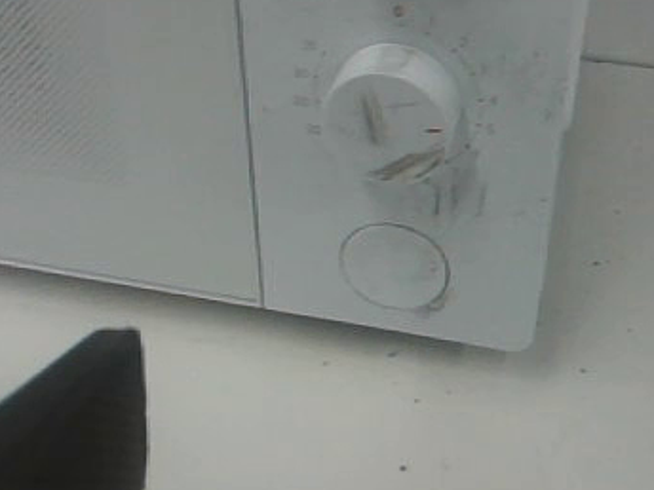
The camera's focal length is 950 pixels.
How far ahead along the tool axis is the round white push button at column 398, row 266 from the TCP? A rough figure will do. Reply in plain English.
Still 17 centimeters.
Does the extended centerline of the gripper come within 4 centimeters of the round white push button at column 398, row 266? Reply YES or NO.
NO
